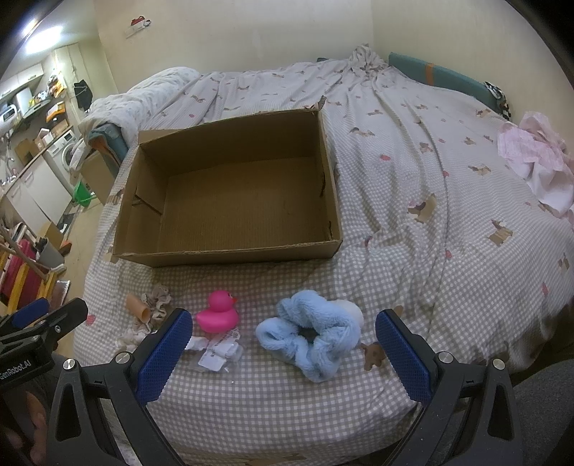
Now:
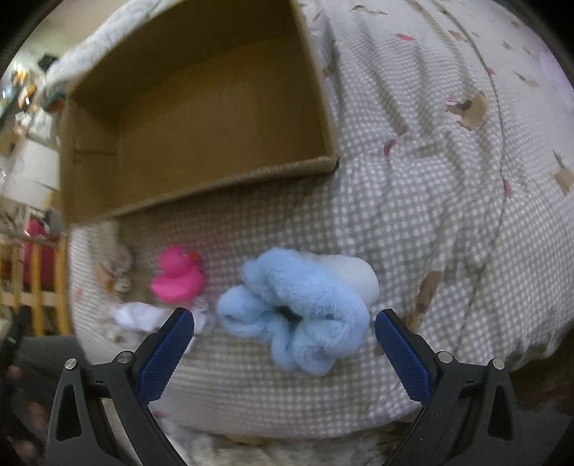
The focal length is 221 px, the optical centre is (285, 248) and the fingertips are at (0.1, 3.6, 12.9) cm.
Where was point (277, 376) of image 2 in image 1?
[292, 388]
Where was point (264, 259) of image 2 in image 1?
[296, 295]
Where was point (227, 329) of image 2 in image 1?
[262, 345]
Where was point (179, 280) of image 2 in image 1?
[222, 314]
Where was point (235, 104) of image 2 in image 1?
[267, 202]
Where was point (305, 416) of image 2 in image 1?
[315, 420]
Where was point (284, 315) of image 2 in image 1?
[304, 337]
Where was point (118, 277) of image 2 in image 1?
[156, 308]
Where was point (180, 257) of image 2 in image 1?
[227, 297]
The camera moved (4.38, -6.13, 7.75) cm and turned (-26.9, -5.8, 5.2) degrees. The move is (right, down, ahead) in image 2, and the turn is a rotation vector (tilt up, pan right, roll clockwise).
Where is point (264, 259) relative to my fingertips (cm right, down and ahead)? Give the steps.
In image 1: (296, 295)
Lens distortion: small
Without the rotation = (296, 295) rotated by (26.9, 5.8, -5.2) degrees = (319, 187)
Shift in y = 187 − 259 = -72 px
Pixels from centre = 187 − 248 = -61 px
Depth = (focal length × move down − pixels from centre × move ahead) / shift = (221 × (-6.13) − (-61) × 7.75) / (-72) = (-1354.73 − (-472.75)) / (-72) = -881.98 / (-72) = 12.2 cm
Right of the camera = (x − centre x) × depth / focal length = (264 − 285) × 12.2 / 221 = -1.2 cm
Down from the camera = (y − centre y) × depth / focal length = (259 − 248) × 12.2 / 221 = 0.6 cm
Offset = (right, down, depth) − fingertips = (-1.2, 0.6, 12.2) − (0.1, 3.6, 12.9) = (-1.3, -3.0, -0.7) cm
Would closing now pinch that exact spot? no
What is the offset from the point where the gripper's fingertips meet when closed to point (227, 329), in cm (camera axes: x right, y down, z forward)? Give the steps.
In image 1: (262, 345)
Lens distortion: small
Without the rotation = (262, 345) rotated by (26.9, 5.8, -5.2) degrees = (289, 236)
Shift in y = 236 − 329 = -93 px
Pixels from centre = 236 − 248 = -12 px
Depth = (focal length × move down − pixels from centre × move ahead) / shift = (221 × (-6.13) − (-12) × 7.75) / (-93) = (-1354.73 − (-93)) / (-93) = -1261.73 / (-93) = 13.6 cm
Right of the camera ≈ -3.8 cm
Down from the camera ≈ 5.3 cm
Offset = (right, down, depth) − fingertips = (-3.8, 5.3, 13.6) − (0.1, 3.6, 12.9) = (-3.9, 1.7, 0.7) cm
Would closing now pinch that exact spot? maybe
